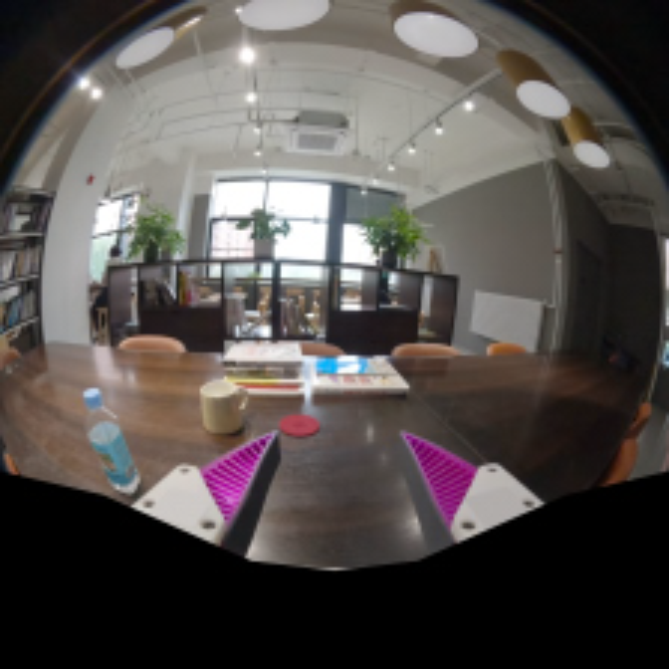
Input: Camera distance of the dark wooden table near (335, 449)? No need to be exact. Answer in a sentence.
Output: From the lens, the dark wooden table near (335, 449) is about 0.47 meters away.
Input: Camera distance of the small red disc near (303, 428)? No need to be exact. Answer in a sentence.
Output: From the lens, the small red disc near (303, 428) is about 0.54 meters away.
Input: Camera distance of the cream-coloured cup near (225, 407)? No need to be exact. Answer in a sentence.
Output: From the lens, the cream-coloured cup near (225, 407) is about 0.47 meters away.
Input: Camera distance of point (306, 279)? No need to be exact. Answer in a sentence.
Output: From the lens, point (306, 279) is about 6.03 meters away.
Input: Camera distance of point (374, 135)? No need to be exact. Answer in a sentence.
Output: From the lens, point (374, 135) is about 4.12 meters away.
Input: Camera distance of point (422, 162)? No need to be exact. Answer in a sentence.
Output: From the lens, point (422, 162) is about 4.91 meters away.
